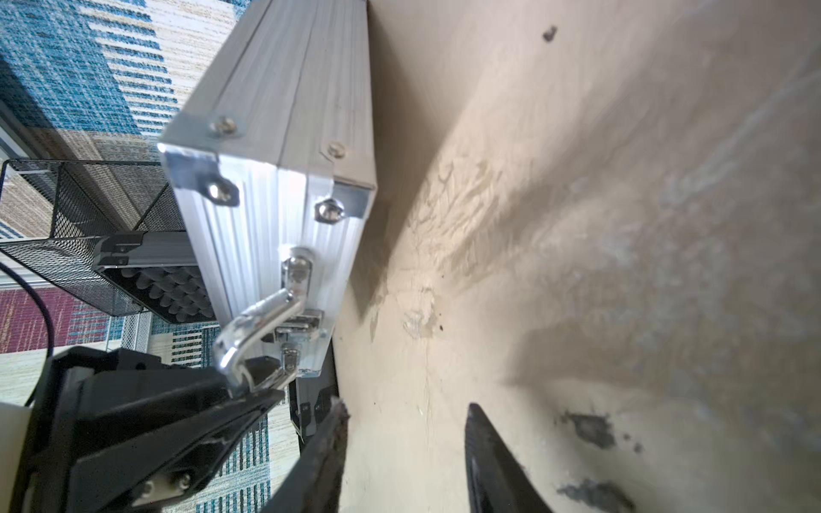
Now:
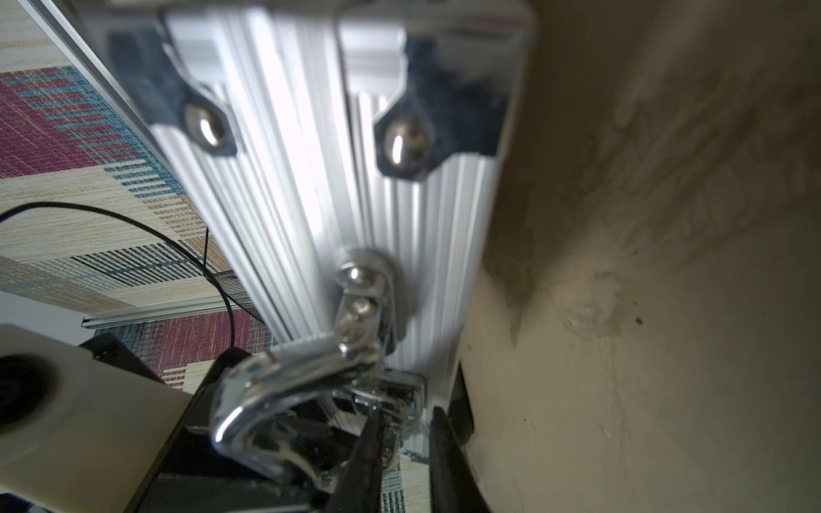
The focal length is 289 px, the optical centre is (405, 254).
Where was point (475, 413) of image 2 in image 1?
[341, 399]
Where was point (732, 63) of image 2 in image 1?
[491, 160]
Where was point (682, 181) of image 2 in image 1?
[466, 231]
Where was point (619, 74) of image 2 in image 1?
[444, 138]
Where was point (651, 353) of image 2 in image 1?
[445, 352]
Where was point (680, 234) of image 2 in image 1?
[464, 269]
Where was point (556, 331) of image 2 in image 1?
[398, 330]
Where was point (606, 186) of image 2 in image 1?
[432, 221]
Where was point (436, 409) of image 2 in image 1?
on the gripper
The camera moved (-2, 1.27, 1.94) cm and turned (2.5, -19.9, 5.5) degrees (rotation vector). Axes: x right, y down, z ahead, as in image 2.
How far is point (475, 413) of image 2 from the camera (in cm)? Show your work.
Same point in image 1: (341, 399)
Lens distortion: small, but non-square pixels can throw off triangulation
Depth: about 35.3 cm
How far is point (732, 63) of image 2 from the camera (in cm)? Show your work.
Same point in image 1: (491, 160)
Lens distortion: small, but non-square pixels can throw off triangulation
Depth: about 7.5 cm
